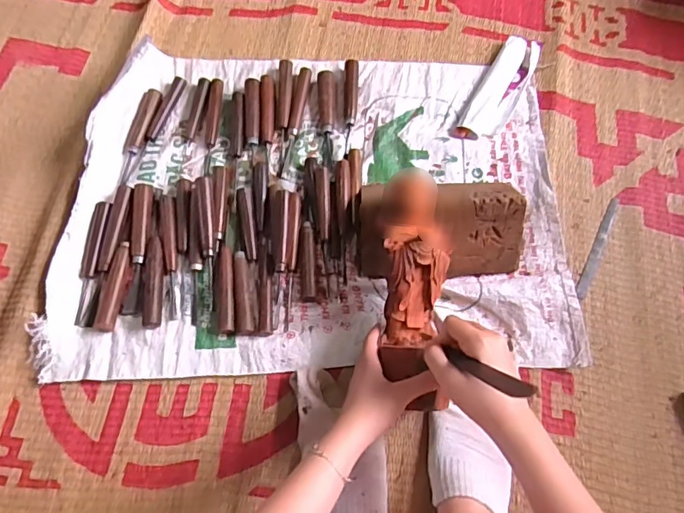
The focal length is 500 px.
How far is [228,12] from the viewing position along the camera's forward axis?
834 millimetres

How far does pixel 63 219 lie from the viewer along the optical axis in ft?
2.173

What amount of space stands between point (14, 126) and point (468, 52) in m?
0.692

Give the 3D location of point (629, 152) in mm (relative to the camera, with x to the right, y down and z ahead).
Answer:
(424, -153, 718)

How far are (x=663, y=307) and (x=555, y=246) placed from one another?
16.1 centimetres

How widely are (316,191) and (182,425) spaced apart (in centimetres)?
33.4

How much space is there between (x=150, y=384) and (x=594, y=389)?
54.4 centimetres

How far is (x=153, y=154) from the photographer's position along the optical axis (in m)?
0.732

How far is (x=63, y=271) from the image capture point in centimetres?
65.6

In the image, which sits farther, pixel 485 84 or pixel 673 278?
pixel 485 84

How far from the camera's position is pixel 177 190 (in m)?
0.701

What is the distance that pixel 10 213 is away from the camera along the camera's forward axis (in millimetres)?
707

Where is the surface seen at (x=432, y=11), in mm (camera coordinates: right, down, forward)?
(150, -406, 826)

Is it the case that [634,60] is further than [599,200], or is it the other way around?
[634,60]

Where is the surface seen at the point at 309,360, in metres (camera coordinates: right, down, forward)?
(-0.039, 0.128, 0.625)

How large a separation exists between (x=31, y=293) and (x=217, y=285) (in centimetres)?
22.8

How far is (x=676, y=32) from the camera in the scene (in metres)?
0.789

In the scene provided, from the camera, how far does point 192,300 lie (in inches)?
25.82

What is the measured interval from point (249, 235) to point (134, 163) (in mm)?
204

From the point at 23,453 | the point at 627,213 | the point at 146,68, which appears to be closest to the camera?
the point at 23,453

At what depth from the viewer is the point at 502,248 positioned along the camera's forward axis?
636 mm

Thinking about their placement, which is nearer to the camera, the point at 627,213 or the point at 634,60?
the point at 627,213

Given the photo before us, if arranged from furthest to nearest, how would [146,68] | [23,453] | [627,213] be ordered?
[146,68] → [627,213] → [23,453]
